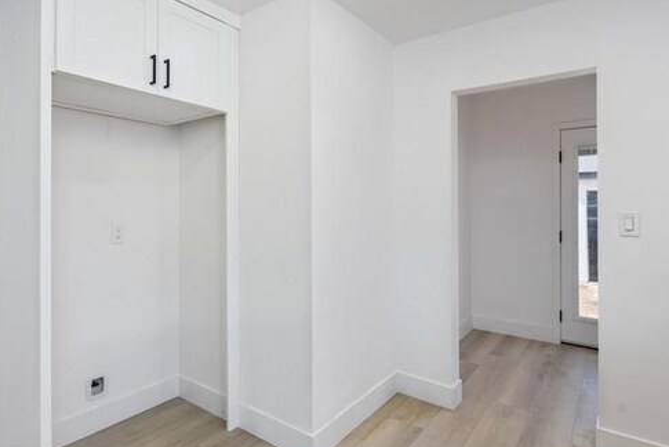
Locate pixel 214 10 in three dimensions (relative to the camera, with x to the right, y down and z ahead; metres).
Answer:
(-0.70, -1.24, 2.32)

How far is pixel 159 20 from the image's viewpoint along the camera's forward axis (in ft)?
6.67

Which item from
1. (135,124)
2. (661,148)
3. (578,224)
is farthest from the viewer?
(578,224)

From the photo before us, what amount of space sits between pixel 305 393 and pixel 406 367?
108 centimetres

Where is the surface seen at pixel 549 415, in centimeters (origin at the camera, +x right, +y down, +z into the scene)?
(138, 124, 283)

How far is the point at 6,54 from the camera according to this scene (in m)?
1.87

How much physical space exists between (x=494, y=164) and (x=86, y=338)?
3994 mm

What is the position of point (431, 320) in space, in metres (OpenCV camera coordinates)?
(0.67, 0.68, 2.99)

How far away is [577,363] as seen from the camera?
3718 mm

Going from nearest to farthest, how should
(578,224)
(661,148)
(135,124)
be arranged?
(661,148), (135,124), (578,224)

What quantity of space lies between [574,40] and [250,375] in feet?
8.91

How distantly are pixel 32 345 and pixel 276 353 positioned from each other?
3.94ft

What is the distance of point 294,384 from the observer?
91.6 inches

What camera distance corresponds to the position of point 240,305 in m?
2.56

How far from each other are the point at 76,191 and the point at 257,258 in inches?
44.6

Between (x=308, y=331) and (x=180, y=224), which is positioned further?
(x=180, y=224)

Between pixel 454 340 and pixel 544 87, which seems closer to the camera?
pixel 454 340

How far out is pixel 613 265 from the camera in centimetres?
234

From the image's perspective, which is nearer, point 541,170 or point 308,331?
point 308,331

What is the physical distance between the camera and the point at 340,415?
2482mm

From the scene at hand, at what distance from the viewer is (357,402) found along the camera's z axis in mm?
2663

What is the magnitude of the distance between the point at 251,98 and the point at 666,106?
2.19 m

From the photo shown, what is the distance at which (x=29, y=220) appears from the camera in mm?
1727
